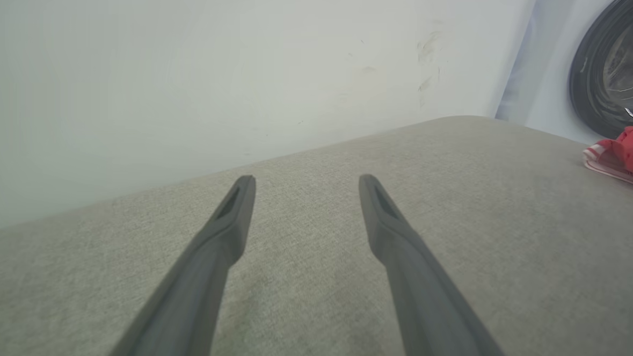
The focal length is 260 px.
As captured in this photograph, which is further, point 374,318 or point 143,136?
point 143,136

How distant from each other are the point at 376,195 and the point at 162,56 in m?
0.364

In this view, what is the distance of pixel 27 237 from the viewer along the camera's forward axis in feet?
0.611

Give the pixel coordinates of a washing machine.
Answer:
(618, 81)

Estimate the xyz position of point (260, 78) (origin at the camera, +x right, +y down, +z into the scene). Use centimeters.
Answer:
(-9.1, -16.0, 41.2)

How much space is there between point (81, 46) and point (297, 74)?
289 millimetres

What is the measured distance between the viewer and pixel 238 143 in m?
0.438

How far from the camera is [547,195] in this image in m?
0.244

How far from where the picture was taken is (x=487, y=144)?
35.1cm

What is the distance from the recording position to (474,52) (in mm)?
701

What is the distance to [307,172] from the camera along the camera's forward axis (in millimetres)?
270

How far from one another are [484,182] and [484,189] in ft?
0.047

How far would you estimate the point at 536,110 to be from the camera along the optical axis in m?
0.806

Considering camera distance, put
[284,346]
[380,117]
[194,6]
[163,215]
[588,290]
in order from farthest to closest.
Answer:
[380,117]
[194,6]
[163,215]
[588,290]
[284,346]

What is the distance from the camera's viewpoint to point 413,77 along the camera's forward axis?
610mm

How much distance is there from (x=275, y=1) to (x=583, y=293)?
458mm

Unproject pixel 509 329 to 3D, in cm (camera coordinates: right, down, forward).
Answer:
(9.7, 7.7, 13.3)

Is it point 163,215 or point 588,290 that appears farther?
point 163,215
